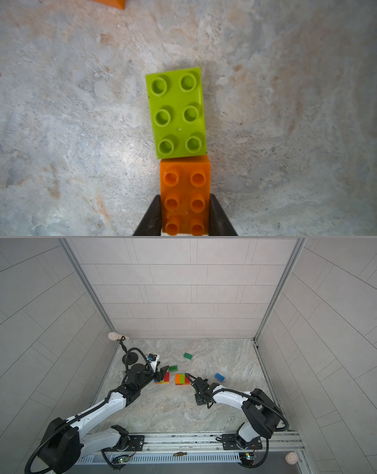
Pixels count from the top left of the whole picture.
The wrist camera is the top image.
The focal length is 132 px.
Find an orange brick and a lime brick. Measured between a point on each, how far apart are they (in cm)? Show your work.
Orange brick: at (184, 184), depth ≈ 8.1 cm
Lime brick: at (176, 112), depth ≈ 7.6 cm
Offset across the image ≈ 4.1 cm
Depth offset = 8.1 − 7.6 = 0.5 cm
Distance = √(offset across the image² + depth offset²) = √(4.1² + 0.5²) = 4.1 cm
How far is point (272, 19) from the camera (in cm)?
8.7
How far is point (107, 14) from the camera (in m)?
0.093
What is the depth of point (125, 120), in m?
0.101
